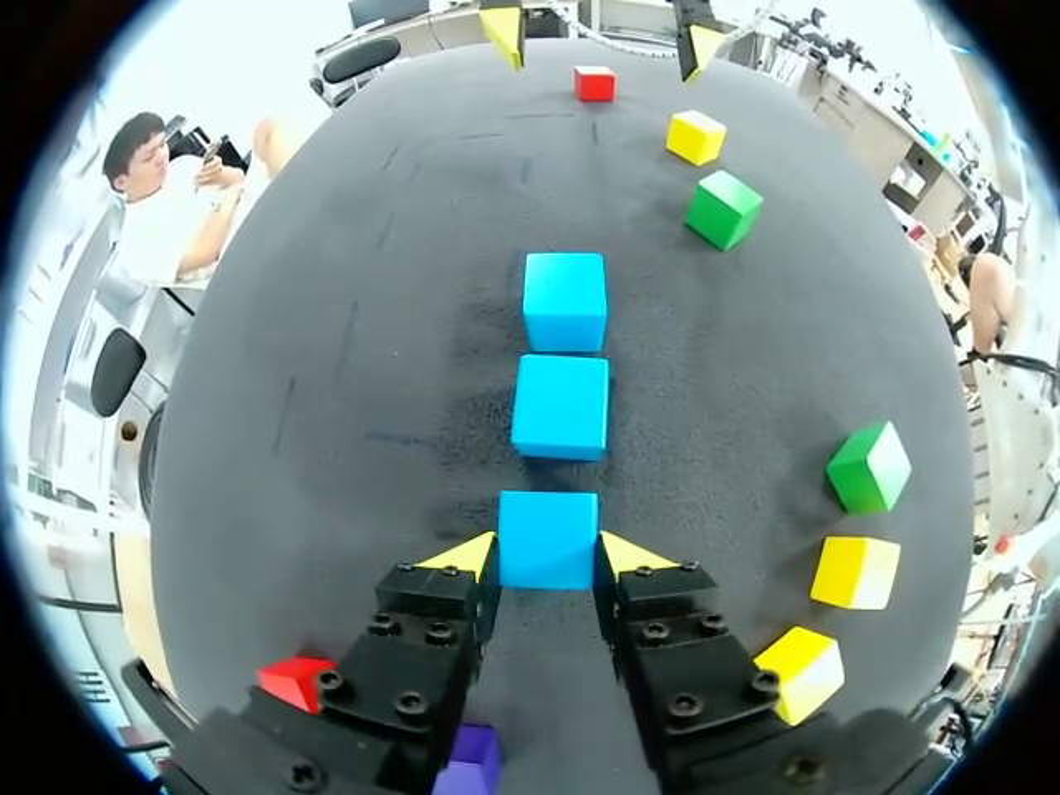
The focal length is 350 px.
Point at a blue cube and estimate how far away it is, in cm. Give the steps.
Position in the image: (565, 289)
Edges: (524, 303), (607, 303)
Size in the image = 607 - 524 = 83 px
Physical size ≈ 3.0 cm
Distance = focal length * physical size / size in the image = 350 * 3.0 / 83 = 12.7 cm
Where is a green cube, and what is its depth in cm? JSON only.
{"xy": [722, 211], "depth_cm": 14.2}
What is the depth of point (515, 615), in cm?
11.7
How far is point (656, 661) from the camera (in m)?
0.050
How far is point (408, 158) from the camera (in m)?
0.207
